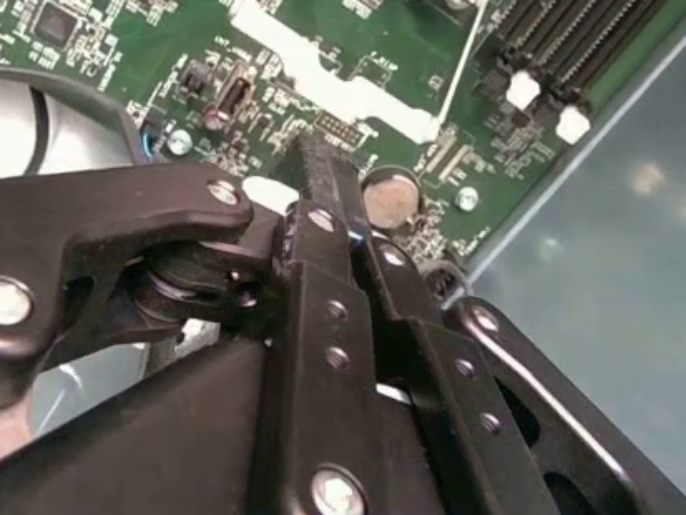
The distance between the lens and the point at 117,83 is 0.206 m.
The Euclidean distance from the point at 484,95 to the point at 401,148 measures 0.032 m.
As far as I can tell, the point at 484,95 is 0.221 m from the camera.
Of the two, the point at 666,83 and the point at 127,417, the one nearest the camera is the point at 127,417.
Along the camera's viewing axis, the point at 512,168 is 0.236 m out.
Relative to the camera, the point at 407,228 sits at a depth of 0.243 m.
The distance from the camera to the point at 401,148 is 0.228 m.
